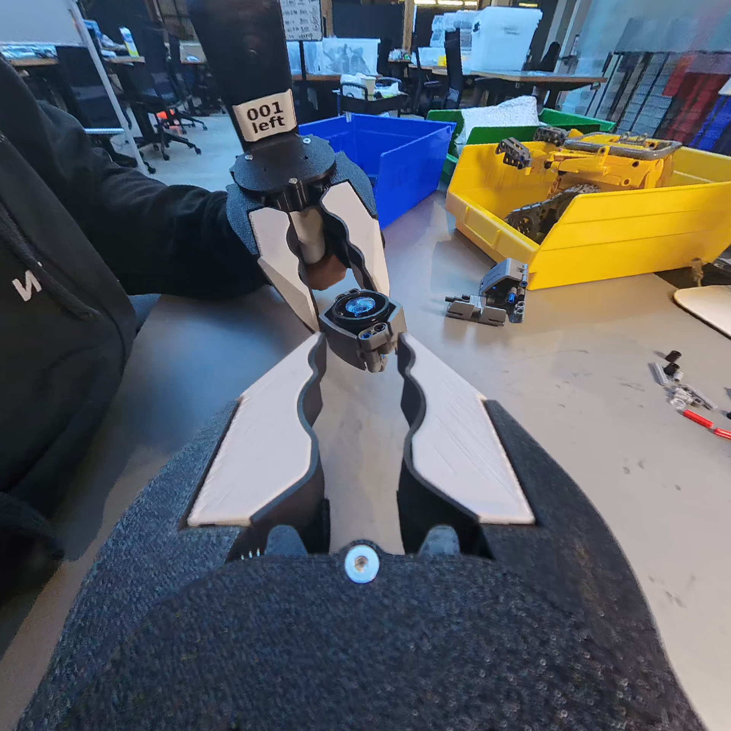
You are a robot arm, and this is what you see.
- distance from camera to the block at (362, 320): 6in
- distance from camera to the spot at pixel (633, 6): 143in
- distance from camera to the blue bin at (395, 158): 15in
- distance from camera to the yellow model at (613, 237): 12in
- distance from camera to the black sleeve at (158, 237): 12in
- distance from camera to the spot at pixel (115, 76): 119in
